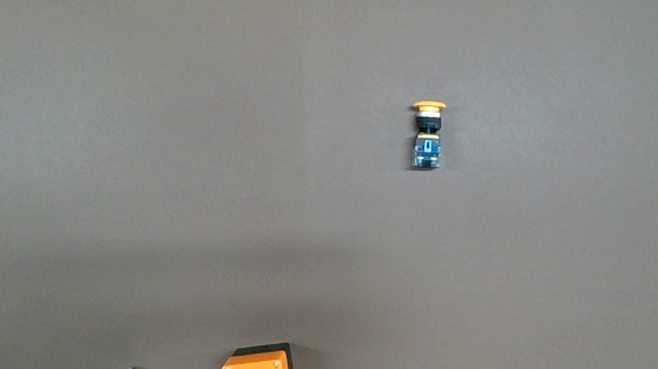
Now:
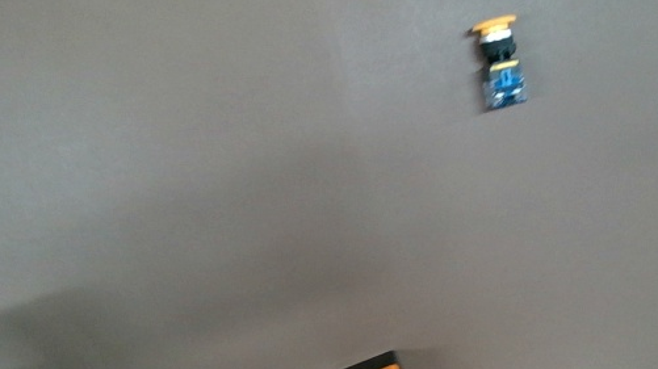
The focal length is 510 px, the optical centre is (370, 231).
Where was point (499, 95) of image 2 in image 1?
[420, 157]
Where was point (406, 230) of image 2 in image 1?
[325, 244]
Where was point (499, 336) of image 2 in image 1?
[378, 355]
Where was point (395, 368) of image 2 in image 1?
[284, 353]
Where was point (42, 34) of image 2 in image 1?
[93, 14]
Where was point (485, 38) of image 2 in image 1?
[420, 113]
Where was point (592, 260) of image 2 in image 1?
[467, 311]
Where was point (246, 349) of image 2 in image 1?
[166, 307]
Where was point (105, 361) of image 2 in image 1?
[44, 284]
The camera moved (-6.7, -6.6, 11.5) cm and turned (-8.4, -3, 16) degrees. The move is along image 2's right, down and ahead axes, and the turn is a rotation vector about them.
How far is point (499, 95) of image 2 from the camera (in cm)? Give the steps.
Match in image 1: (420, 157)
Lens distortion: small
Corrected for the turn = (420, 157) rotated by (8.4, 3, -16) degrees = (415, 63)
Shift in x = 415 - 499 = -84 px
Pixels from centre = 415 - 370 = 45 px
Depth = (focal length × move right - pixels from centre × move ahead) / shift = (510 × (-6.7) - 45 × 11.5) / (-84) = (-3417 - 517.5) / (-84) = -3934.5 / (-84) = 46.8 cm
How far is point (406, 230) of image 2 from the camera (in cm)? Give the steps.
Match in image 1: (325, 244)
Lens distortion: small
Corrected for the turn = (325, 244) rotated by (8.4, 3, -16) degrees = (346, 178)
Shift in x = 346 - 406 = -60 px
Pixels from centre = 346 - 370 = -24 px
Depth = (focal length × move right - pixels from centre × move ahead) / shift = (510 × (-6.7) - (-24) × 11.5) / (-60) = (-3417 - (-276)) / (-60) = -3141 / (-60) = 52.4 cm
